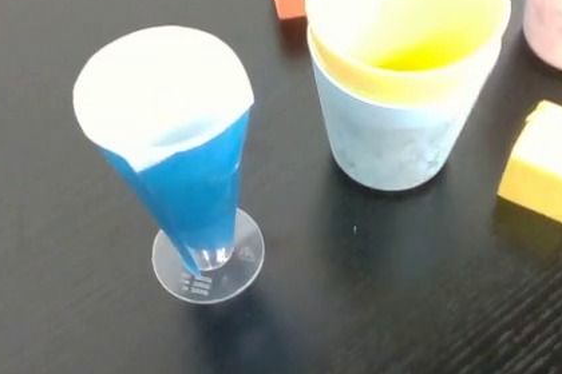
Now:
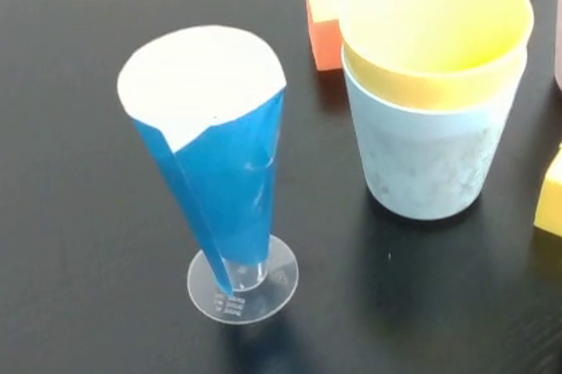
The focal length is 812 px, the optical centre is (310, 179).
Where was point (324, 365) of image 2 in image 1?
[292, 345]
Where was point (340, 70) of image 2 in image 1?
[305, 20]
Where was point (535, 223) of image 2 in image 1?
[499, 193]
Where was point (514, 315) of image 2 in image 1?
[476, 291]
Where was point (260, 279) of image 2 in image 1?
[226, 258]
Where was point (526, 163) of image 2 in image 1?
[492, 126]
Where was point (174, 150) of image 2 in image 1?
[138, 170]
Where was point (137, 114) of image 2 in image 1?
[97, 138]
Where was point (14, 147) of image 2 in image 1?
out of view
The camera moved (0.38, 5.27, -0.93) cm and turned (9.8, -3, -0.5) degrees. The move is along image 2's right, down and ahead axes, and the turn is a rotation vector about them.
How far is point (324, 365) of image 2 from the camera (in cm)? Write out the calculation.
Match in image 1: (292, 345)
Lens distortion: small
Without the rotation = (292, 345) rotated by (-9.8, 3, 0.5) degrees = (333, 497)
Parallax in y = 497 − 365 = 132 px
Pixels from centre = 497 − 179 = 318 px
Depth = (focal length × move down − pixels from centre × move ahead) ÷ parallax = (812 × 5.27 − 318 × (-0.93)) ÷ 132 = (4279.24 − (-295.74)) ÷ 132 = 4574.98 ÷ 132 = 34.7 cm
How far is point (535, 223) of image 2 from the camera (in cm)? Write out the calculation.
Match in image 1: (499, 193)
Lens distortion: small
Without the rotation = (499, 193) rotated by (-9.8, 3, 0.5) degrees = (548, 337)
Parallax in y = 337 − 223 = 114 px
Pixels from centre = 337 − 179 = 158 px
Depth = (focal length × move down − pixels from centre × move ahead) ÷ parallax = (812 × 5.27 − 158 × (-0.93)) ÷ 114 = (4279.24 − (-146.94)) ÷ 114 = 4426.18 ÷ 114 = 38.8 cm
